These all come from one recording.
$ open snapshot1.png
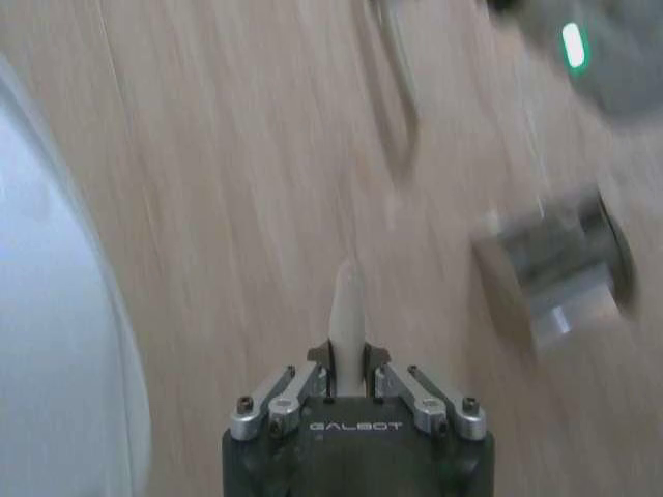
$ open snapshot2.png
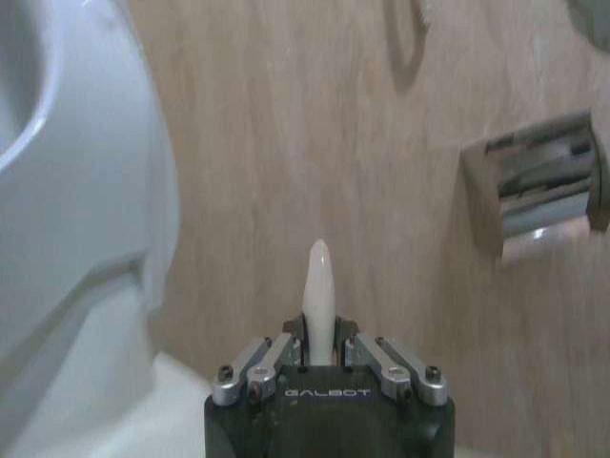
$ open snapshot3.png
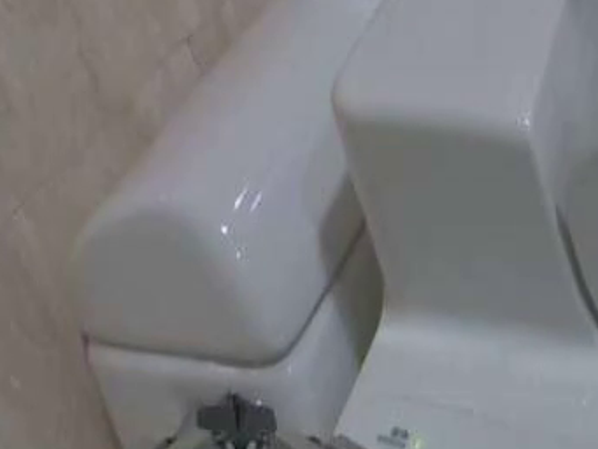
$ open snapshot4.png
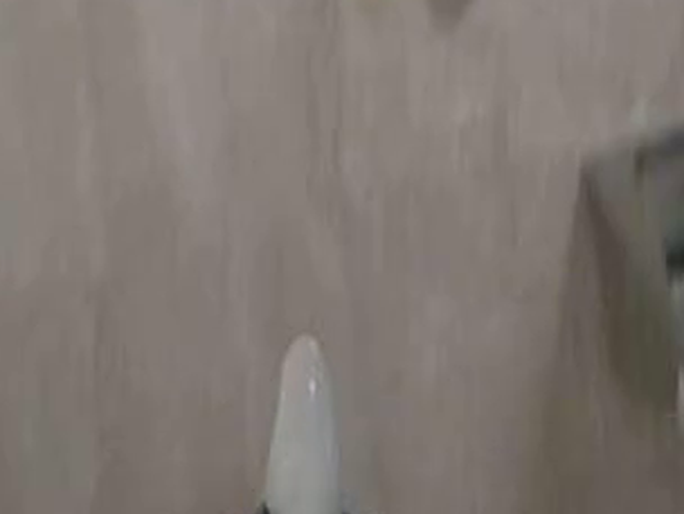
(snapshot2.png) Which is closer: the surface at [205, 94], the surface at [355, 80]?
surface at [355, 80]
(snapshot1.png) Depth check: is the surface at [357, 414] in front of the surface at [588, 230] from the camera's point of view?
Yes
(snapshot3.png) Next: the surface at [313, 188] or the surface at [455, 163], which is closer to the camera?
surface at [455, 163]
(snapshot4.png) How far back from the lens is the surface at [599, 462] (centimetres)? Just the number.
54.0
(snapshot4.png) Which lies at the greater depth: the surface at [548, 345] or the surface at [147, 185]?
surface at [147, 185]
